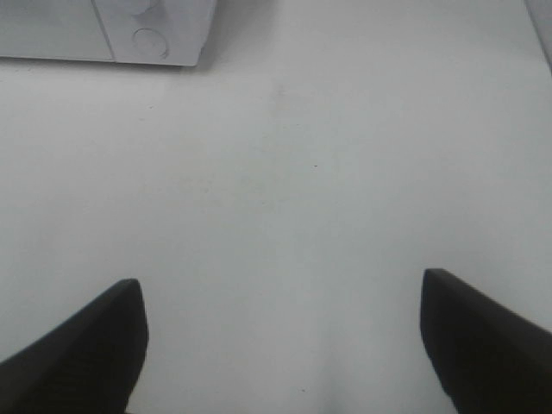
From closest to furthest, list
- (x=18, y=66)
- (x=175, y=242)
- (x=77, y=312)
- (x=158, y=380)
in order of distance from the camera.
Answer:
(x=77, y=312)
(x=158, y=380)
(x=175, y=242)
(x=18, y=66)

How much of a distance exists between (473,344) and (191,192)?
1.096ft

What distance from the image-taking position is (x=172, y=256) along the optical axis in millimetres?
370

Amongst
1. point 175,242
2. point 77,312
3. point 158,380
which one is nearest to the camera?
point 77,312

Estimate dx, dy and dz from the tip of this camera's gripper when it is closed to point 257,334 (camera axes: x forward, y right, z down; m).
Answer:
(0.218, -0.015, 0.080)

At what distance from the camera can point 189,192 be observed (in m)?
0.40

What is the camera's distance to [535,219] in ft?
1.32

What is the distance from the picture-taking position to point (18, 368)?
0.07 m

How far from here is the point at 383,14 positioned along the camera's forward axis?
21.60 inches

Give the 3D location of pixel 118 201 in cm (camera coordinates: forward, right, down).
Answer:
(39.4, -14.3, 0.9)

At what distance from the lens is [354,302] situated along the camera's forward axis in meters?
0.35

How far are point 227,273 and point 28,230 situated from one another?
0.578ft

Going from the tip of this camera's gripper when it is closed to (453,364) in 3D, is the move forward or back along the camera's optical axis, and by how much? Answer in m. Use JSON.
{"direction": "back", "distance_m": 0.020}

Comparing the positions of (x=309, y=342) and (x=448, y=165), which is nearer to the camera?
(x=309, y=342)

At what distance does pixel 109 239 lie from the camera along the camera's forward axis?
0.38 metres

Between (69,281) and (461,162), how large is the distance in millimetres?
376

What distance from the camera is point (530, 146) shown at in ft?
1.48

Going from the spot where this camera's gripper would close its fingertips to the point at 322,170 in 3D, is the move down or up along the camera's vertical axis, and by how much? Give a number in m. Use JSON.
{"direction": "up", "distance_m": 0.052}

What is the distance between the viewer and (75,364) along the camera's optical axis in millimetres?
86

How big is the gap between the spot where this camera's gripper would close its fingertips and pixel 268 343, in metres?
0.23

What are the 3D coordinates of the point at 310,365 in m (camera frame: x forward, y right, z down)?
(0.327, 0.026, 0.131)

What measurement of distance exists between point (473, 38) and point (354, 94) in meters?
0.18

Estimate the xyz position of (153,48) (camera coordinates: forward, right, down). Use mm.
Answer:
(464, -131, -153)

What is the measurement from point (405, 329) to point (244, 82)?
11.76 inches

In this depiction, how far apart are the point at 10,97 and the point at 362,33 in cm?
39.9

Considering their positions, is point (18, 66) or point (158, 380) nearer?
point (158, 380)
